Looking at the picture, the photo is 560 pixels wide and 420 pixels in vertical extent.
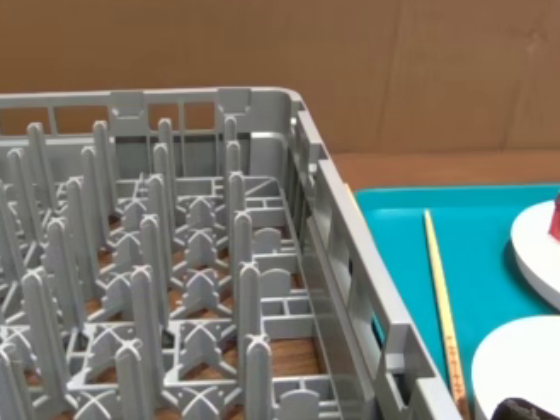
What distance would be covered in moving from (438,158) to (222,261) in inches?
12.56

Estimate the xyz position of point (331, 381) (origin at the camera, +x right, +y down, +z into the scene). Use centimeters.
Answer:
(2.7, 9.4, 30.4)

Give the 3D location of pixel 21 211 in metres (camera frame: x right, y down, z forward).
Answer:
(-0.204, 0.001, 0.418)

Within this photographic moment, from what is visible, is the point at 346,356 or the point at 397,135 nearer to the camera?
the point at 346,356

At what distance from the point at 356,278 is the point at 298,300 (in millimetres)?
101

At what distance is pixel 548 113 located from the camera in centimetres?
63.4

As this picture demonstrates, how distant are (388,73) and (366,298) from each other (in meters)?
0.372

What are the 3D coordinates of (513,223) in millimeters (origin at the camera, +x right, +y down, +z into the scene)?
(198, 12, 492)

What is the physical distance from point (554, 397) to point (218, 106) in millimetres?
334

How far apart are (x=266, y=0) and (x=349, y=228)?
33.8cm

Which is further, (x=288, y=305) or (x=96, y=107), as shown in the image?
(x=96, y=107)

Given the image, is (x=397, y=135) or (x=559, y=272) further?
(x=397, y=135)

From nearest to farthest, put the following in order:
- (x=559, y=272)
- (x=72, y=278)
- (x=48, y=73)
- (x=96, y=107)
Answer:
(x=72, y=278)
(x=559, y=272)
(x=96, y=107)
(x=48, y=73)

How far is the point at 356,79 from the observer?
589 millimetres

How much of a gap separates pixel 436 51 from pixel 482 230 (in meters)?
0.206

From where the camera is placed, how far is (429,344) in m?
0.354

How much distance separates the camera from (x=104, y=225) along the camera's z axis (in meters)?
0.428

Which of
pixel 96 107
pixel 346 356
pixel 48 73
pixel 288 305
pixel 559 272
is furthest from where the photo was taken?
pixel 48 73

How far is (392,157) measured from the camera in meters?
0.624

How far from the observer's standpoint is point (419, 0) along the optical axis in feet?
1.829

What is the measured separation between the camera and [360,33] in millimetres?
567

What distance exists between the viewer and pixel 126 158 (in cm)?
49.7

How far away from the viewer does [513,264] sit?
0.437 metres
